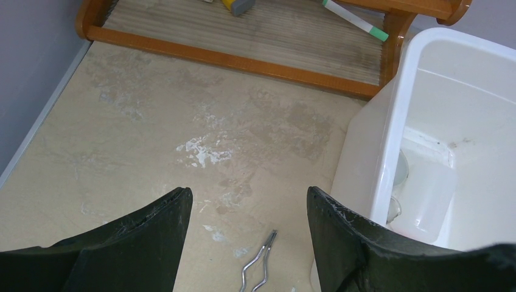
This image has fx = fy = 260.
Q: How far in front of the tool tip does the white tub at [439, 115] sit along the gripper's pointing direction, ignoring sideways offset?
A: about 20.0cm
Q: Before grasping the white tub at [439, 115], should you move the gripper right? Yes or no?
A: yes
